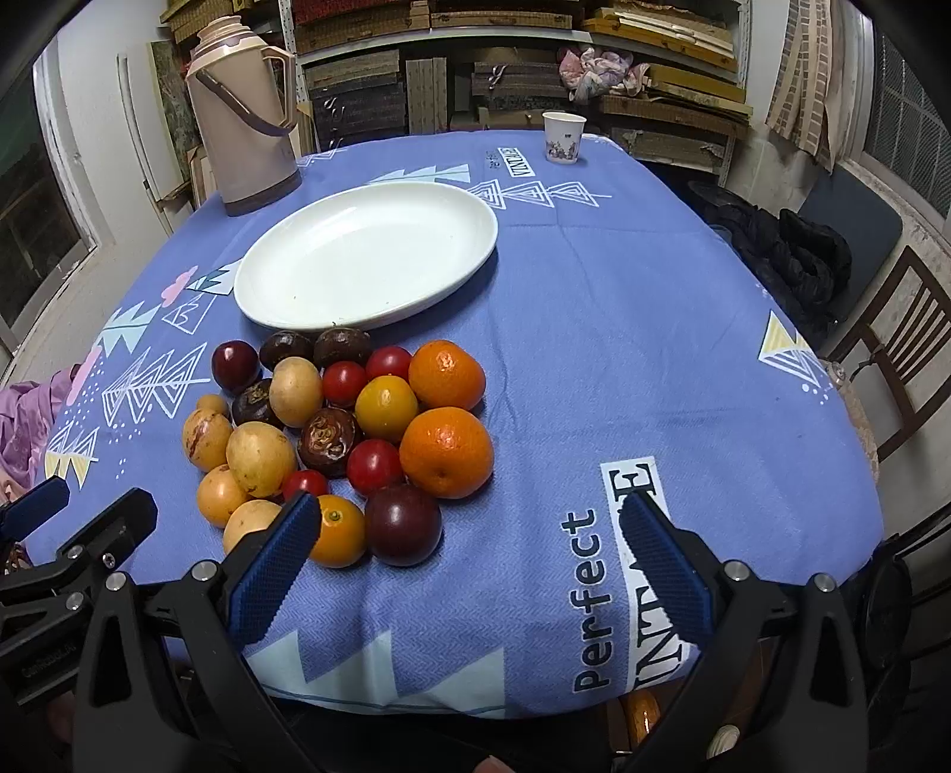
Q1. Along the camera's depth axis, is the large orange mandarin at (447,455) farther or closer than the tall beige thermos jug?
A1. closer

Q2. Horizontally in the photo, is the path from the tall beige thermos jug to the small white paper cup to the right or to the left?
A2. right

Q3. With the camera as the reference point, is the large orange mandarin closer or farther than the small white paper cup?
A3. closer

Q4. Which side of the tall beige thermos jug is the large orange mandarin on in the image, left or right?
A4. right

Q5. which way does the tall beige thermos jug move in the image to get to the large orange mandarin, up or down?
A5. down

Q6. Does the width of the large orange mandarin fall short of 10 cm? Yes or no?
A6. yes

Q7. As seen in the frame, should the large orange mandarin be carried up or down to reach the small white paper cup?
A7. up

